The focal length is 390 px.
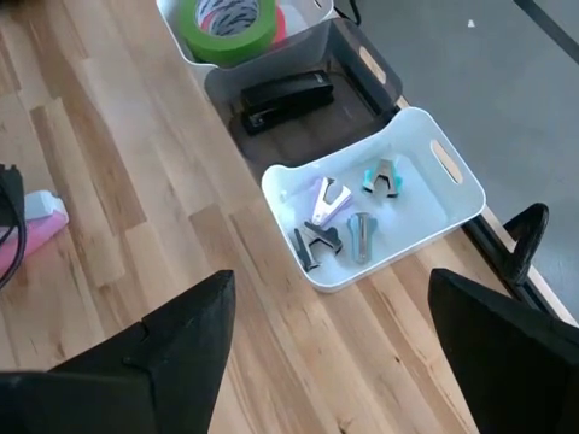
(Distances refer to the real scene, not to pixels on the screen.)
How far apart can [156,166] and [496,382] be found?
483 mm

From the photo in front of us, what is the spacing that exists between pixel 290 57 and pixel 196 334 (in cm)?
47.0

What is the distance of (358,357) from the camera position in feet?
1.335

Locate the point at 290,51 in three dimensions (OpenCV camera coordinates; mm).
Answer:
(1, -204, 480)

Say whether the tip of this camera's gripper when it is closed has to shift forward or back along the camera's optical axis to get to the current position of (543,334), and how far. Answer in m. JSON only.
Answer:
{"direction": "back", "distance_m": 0.042}

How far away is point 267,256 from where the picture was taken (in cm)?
45.2

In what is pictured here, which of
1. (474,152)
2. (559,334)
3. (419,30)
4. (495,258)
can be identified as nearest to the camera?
(559,334)

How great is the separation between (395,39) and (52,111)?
1521mm

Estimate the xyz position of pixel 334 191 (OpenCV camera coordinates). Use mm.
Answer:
(53, -30, 455)

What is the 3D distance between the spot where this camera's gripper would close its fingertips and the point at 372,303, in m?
0.335

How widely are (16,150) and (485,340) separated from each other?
0.606 meters

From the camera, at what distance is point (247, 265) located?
1.472 feet

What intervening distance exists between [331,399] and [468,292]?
1.154 ft

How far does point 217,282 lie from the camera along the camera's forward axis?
0.315 feet

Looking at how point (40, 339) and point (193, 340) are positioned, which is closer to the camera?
point (193, 340)

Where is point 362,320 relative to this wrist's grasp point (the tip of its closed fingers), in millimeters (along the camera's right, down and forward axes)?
(66, 93, 312)

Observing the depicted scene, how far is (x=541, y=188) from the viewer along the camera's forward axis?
139.4 cm

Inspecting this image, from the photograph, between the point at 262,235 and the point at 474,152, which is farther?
the point at 474,152

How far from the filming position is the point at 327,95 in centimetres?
50.1

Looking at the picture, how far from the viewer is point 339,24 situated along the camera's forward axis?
0.475 m

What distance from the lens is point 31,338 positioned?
0.431 m

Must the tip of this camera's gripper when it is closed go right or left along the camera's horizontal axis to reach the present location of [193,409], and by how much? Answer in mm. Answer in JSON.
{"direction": "left", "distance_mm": 32}

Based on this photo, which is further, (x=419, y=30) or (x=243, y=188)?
(x=419, y=30)

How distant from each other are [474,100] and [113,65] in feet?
4.672

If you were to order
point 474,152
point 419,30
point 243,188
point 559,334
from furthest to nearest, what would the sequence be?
point 419,30, point 474,152, point 243,188, point 559,334

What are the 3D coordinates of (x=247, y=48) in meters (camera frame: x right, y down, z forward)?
(-0.049, -0.201, 0.465)

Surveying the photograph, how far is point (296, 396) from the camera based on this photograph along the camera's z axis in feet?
1.303
